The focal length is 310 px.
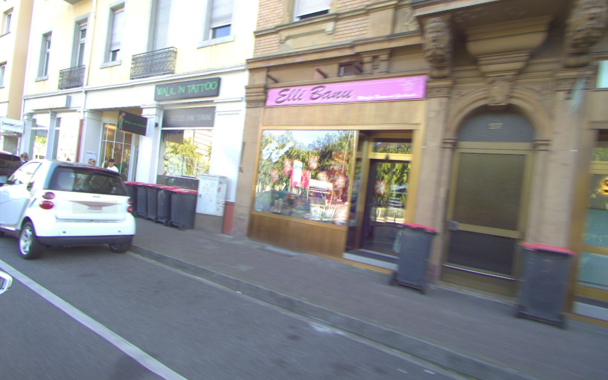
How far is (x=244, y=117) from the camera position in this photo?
8.35 meters

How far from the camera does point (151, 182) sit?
34.9 feet

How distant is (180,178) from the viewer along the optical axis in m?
11.3

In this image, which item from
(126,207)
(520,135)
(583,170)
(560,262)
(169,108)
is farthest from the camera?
(169,108)

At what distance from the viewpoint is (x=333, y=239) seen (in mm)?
6759

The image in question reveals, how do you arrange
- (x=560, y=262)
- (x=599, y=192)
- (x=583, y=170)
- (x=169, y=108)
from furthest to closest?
(x=169, y=108) > (x=599, y=192) > (x=583, y=170) > (x=560, y=262)

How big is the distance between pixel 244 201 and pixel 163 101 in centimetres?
486

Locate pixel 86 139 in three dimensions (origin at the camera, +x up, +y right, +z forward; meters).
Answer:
(2.37, -9.12, 13.05)

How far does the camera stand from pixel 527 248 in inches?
178

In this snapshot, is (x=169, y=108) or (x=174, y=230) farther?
(x=169, y=108)

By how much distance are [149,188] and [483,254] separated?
8.58 m

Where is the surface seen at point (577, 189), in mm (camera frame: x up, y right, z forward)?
(131, 4104, 4707)

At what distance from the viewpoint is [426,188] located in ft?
19.1

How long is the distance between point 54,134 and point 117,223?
13.1 metres

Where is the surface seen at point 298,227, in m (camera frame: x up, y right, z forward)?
(-0.64, -0.15, 7.22)

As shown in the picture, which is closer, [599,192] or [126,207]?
[126,207]

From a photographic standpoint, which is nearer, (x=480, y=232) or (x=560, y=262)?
(x=560, y=262)

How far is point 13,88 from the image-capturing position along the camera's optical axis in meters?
18.0

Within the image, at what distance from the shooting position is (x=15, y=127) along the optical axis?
16065 mm

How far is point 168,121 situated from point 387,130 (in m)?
7.74

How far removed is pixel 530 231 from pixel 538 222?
18 centimetres

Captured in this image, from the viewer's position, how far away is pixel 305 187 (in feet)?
23.8

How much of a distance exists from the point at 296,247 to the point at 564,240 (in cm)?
486
